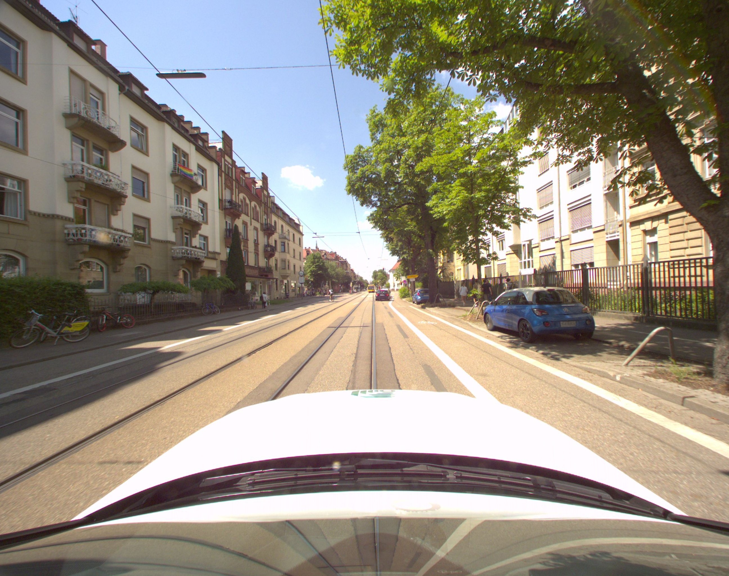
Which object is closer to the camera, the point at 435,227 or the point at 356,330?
the point at 356,330

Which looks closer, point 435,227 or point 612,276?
point 612,276

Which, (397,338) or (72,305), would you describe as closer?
(397,338)

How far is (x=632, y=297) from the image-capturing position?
9855 mm

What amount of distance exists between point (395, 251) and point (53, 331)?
35723 millimetres

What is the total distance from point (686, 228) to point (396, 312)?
47.5 ft

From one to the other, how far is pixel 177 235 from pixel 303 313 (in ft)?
48.7

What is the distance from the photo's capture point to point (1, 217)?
12.6 metres

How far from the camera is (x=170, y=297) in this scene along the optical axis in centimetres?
1937

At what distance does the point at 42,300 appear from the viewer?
9063 mm

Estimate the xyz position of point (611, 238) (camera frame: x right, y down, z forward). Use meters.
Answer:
(15.05, -2.96, 16.95)

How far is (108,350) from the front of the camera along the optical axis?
7949 mm

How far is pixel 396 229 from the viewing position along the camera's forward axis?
992 inches

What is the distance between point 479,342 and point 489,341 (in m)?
0.37

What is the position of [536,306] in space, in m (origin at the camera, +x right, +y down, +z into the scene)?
(4.43, 0.53, 7.25)

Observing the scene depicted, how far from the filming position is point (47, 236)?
47.4 feet

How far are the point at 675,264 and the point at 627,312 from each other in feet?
22.4

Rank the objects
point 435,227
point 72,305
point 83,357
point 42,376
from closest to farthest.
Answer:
point 42,376, point 83,357, point 72,305, point 435,227

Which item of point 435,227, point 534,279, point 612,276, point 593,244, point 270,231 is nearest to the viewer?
point 534,279

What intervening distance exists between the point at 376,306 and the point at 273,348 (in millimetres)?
16050

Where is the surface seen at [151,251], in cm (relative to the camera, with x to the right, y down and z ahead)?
(-1699, -266, 2128)

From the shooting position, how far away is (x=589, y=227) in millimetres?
18827

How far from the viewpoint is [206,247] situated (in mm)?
28521
